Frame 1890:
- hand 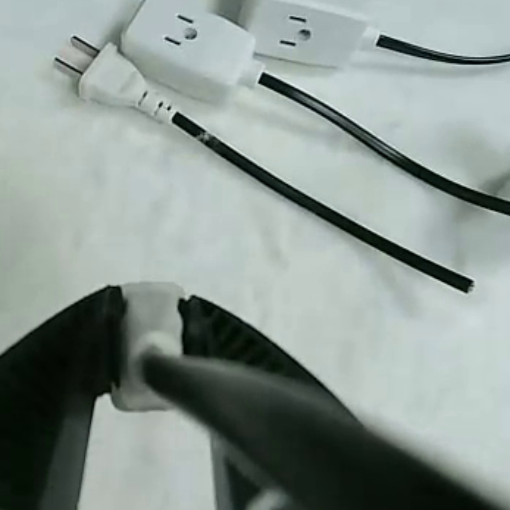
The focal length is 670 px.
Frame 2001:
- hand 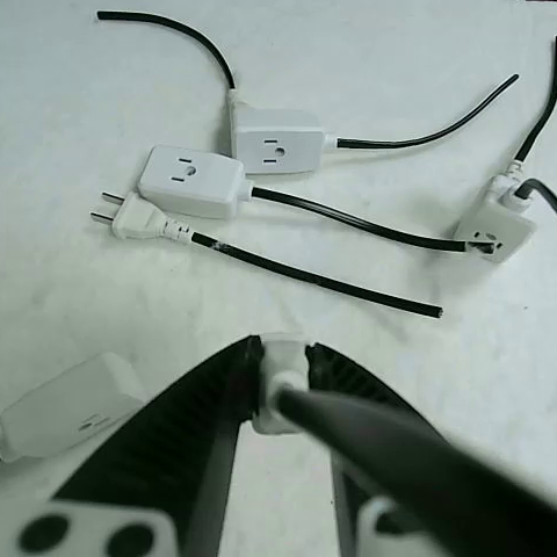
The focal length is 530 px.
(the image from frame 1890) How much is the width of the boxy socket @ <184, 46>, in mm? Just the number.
32
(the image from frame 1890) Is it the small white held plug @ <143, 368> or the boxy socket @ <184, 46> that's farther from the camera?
boxy socket
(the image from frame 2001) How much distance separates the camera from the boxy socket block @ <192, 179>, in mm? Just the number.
265
